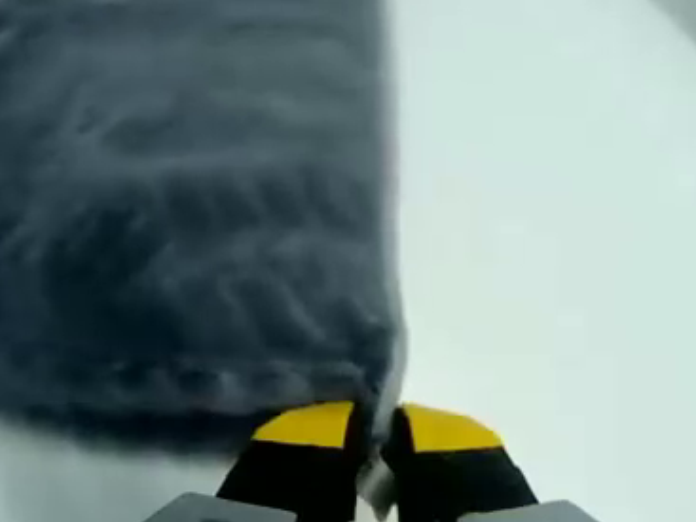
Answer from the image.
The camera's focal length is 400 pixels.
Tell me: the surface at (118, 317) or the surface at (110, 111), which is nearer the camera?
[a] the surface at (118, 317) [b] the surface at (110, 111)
a
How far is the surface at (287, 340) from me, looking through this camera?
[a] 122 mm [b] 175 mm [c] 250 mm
a
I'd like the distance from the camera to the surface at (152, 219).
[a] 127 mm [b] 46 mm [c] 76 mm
a
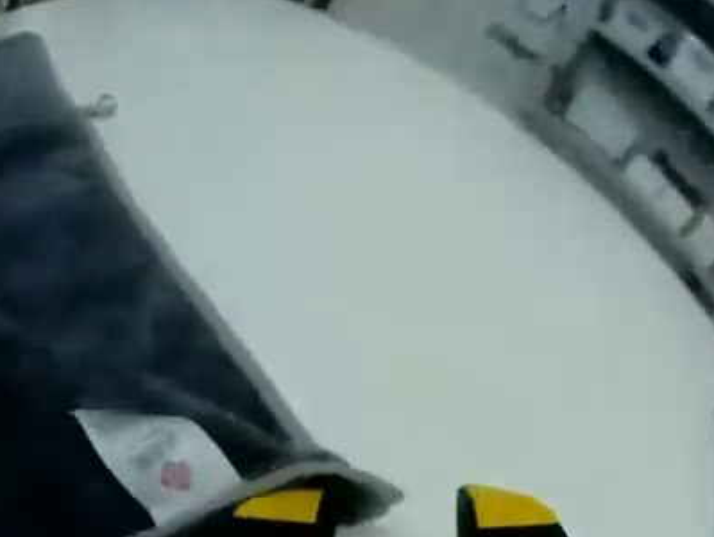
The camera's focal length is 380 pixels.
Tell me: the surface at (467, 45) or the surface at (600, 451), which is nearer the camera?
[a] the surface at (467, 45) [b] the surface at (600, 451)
b
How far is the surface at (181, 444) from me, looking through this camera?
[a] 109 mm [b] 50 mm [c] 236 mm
a
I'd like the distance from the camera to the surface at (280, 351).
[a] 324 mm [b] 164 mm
b
